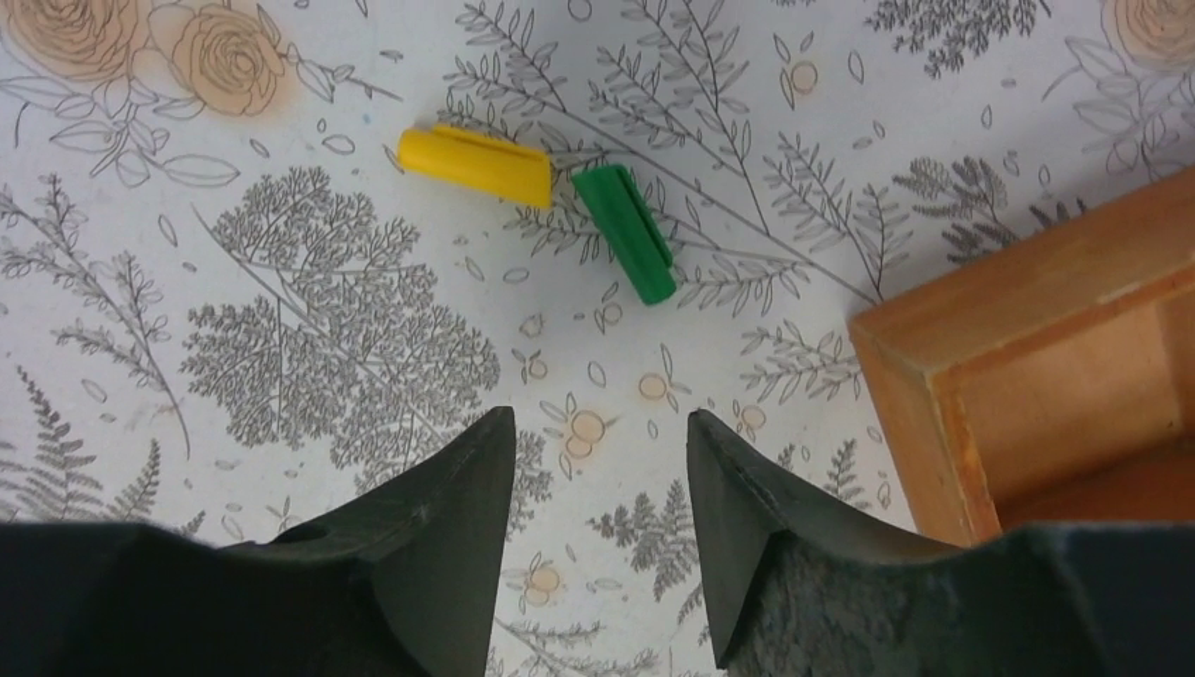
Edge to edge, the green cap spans 0.014m.
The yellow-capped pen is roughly 0.014m across.
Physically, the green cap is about 0.040m in length.
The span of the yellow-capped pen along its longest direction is 0.040m.
